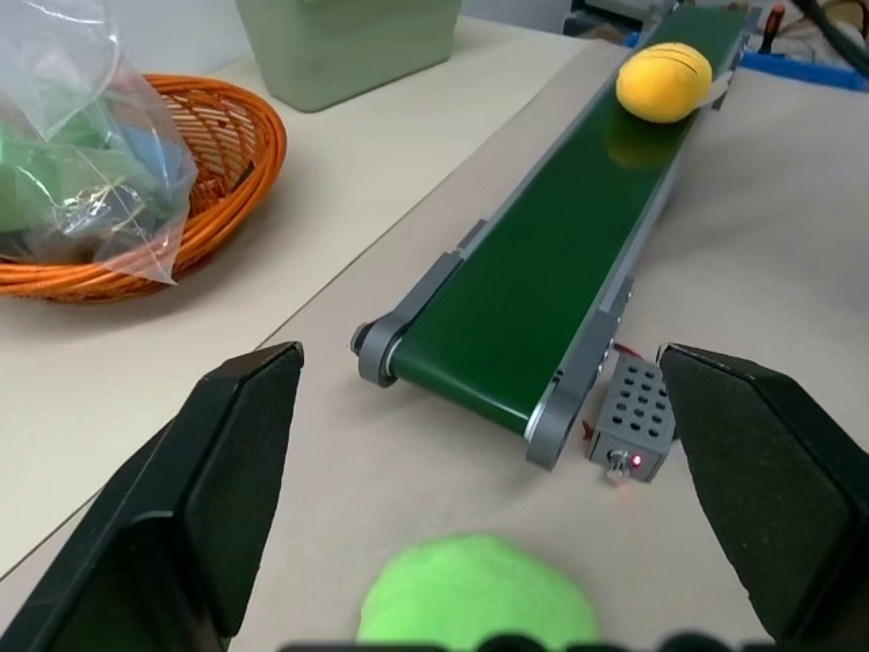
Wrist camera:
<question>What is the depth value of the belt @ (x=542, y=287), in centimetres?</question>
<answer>30.4 cm</answer>
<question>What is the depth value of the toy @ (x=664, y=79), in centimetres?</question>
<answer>42.2 cm</answer>
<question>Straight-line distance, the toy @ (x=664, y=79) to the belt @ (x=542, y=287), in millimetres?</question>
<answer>243 mm</answer>
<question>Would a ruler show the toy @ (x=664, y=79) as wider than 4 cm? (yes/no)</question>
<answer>yes</answer>
